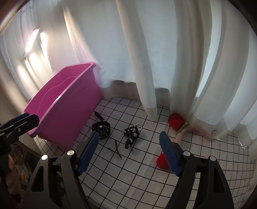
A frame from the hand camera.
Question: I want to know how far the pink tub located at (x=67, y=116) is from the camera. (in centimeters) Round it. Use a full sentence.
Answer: The camera is separated from the pink tub located at (x=67, y=116) by 28 centimeters.

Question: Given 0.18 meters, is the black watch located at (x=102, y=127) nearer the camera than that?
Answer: No.

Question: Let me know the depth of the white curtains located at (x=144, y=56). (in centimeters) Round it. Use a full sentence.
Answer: The white curtains located at (x=144, y=56) appears at a camera distance of 20 centimeters.

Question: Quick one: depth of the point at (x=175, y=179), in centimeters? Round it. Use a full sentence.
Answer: Looking through the camera, the point at (x=175, y=179) is about 22 centimeters away.

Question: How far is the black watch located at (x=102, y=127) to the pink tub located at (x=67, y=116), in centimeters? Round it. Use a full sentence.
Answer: The real-world distance between the black watch located at (x=102, y=127) and the pink tub located at (x=67, y=116) is approximately 13 centimeters.

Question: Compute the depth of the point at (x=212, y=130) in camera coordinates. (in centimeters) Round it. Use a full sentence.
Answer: The range from the camera to the point at (x=212, y=130) is 26 centimeters.

